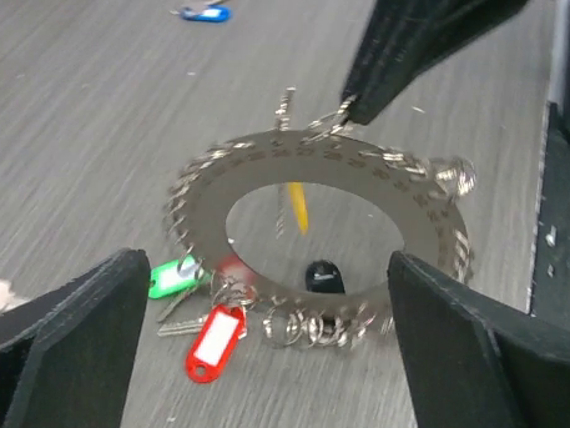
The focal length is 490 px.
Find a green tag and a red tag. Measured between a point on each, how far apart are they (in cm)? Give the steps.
Green tag: at (169, 280), depth: about 30.0 cm
Red tag: at (221, 333), depth: about 27.9 cm
Difference in the image plane: about 4.4 cm
Depth difference = 30.0 - 27.9 = 2.1 cm
Straight-line distance = sqrt(difference in the image plane^2 + depth difference^2) = sqrt(4.4^2 + 2.1^2) = 4.9 cm
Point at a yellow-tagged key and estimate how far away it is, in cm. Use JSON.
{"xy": [301, 205], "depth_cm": 33.0}
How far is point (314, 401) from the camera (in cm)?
26.4
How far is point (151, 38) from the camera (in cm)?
45.1
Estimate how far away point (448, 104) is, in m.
0.390
